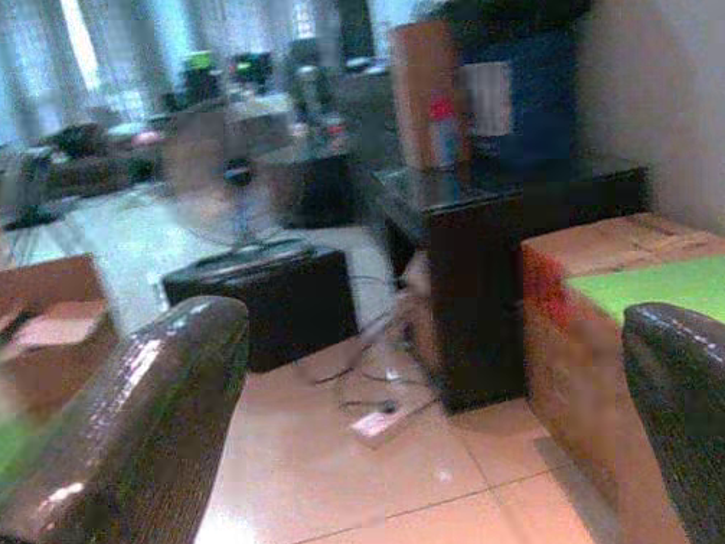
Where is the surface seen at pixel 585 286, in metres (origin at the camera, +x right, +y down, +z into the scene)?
(0.347, 0.023, 0.893)

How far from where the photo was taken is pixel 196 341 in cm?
8.2

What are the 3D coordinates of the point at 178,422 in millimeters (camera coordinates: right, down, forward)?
(-23, 19, 73)

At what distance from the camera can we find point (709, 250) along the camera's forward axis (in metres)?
1.041

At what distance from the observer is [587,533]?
1014 mm

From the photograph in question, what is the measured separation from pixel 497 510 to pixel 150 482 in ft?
3.778

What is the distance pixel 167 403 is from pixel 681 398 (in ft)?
0.227

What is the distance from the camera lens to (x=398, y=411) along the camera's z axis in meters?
1.394

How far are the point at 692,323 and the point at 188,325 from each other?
74 mm

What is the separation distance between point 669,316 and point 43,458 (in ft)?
0.283

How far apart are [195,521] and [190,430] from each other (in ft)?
0.048

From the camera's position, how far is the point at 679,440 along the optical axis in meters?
0.080

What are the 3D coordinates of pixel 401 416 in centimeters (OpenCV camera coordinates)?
(9.1, 34.0, 137.5)

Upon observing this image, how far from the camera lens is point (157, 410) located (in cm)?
6.9

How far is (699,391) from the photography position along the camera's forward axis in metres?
0.076

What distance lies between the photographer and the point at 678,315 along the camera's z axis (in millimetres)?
88

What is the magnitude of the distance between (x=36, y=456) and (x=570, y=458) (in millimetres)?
1265

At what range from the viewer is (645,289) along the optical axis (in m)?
0.862
